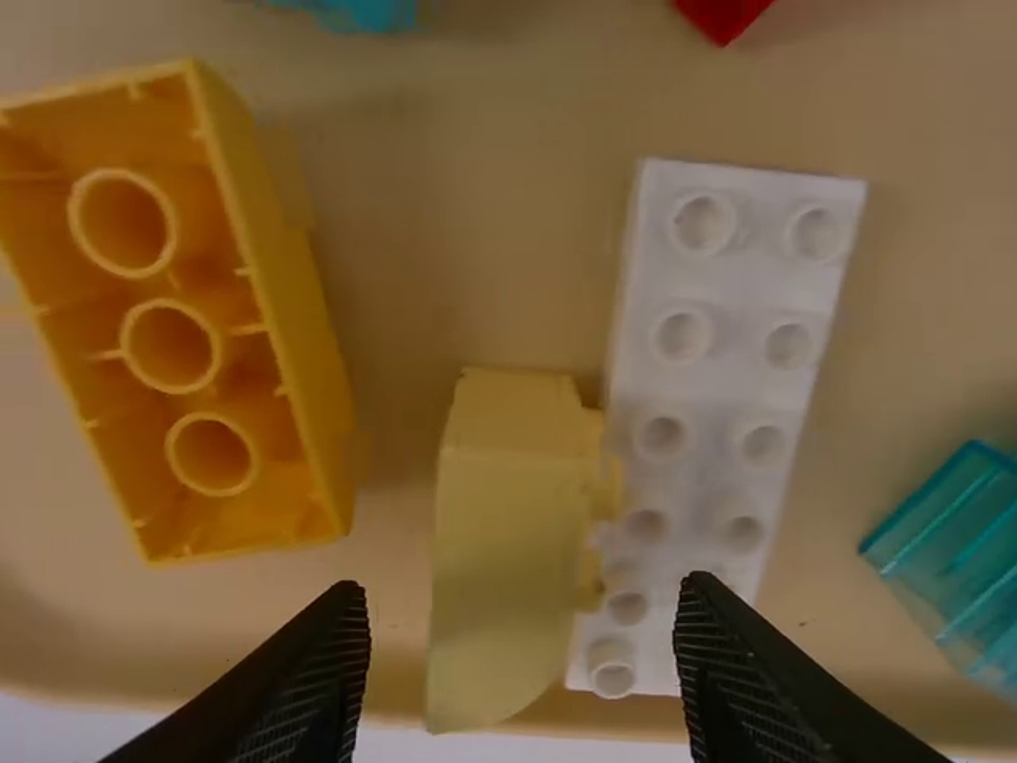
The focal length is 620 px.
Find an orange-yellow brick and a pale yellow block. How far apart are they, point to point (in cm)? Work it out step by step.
Orange-yellow brick: pixel (302, 342), depth ≈ 9.0 cm
Pale yellow block: pixel (506, 541), depth ≈ 8.5 cm
Gap in the image plane ≈ 4.1 cm
Depth gap = 9.0 − 8.5 = 0.5 cm
Straight-line distance = √(gap in the image plane² + depth gap²) = √(4.1² + 0.5²) = 4.1 cm
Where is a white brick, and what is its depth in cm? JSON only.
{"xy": [723, 320], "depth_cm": 10.0}
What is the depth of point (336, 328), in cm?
10.6
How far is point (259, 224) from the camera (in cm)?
8.3
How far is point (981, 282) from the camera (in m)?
0.103
